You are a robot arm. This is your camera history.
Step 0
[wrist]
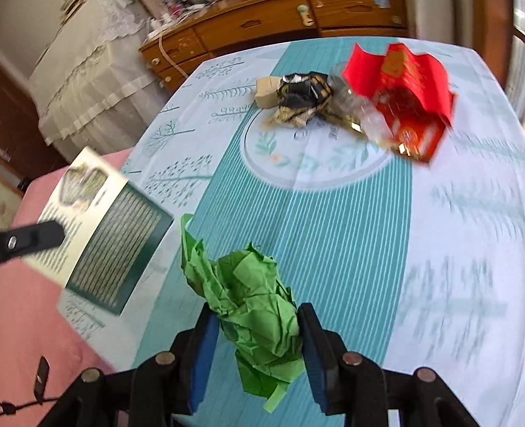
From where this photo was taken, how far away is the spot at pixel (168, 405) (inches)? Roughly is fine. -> 2 inches, roughly.
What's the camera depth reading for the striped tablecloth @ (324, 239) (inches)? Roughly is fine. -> Roughly 9 inches from the viewpoint.
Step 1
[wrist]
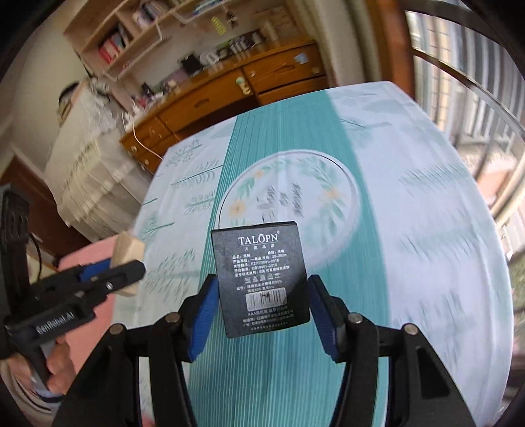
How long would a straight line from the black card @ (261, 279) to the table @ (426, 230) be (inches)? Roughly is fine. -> My estimate is 8 inches.
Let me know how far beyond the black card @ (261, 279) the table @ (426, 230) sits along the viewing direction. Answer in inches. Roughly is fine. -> That's about 2 inches.
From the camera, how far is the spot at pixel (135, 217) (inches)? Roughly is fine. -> I'd estimate 54 inches.
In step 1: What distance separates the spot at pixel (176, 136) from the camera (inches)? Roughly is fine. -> Roughly 37 inches.
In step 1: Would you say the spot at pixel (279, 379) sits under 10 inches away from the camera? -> Yes.
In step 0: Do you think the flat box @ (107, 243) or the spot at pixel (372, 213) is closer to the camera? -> Going with the flat box @ (107, 243).
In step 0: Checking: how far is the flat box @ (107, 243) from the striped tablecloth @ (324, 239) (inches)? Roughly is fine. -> ~7 inches
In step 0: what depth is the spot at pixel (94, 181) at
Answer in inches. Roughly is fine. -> It's about 6 inches away.
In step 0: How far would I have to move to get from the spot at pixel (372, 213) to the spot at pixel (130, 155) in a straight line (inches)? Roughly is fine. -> I get 17 inches.
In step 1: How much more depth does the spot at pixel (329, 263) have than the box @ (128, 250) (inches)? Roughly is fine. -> Something like 2 inches.
